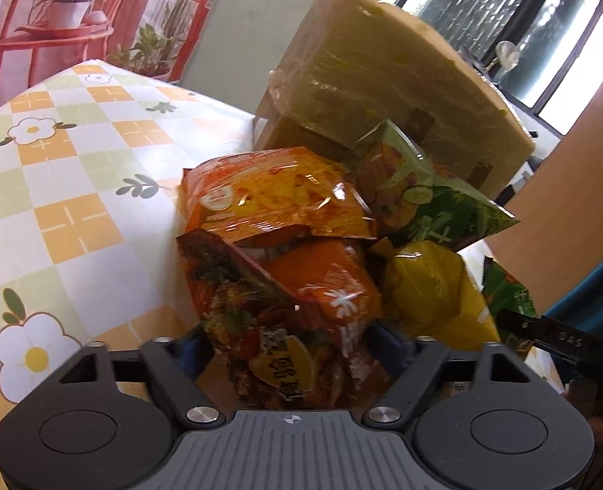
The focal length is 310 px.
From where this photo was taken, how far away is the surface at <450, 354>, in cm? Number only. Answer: 8.5
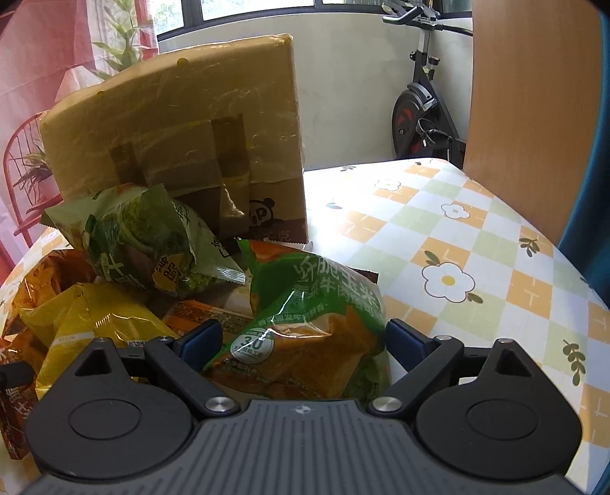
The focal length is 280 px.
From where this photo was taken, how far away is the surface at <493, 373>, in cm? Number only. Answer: 6.1
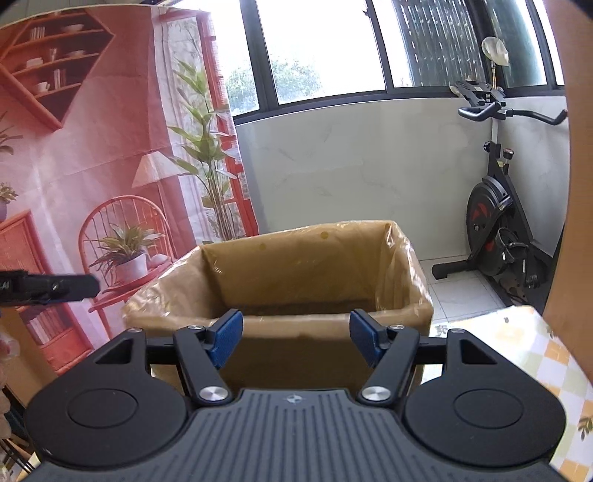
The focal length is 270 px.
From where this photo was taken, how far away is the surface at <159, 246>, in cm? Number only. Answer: 109.5
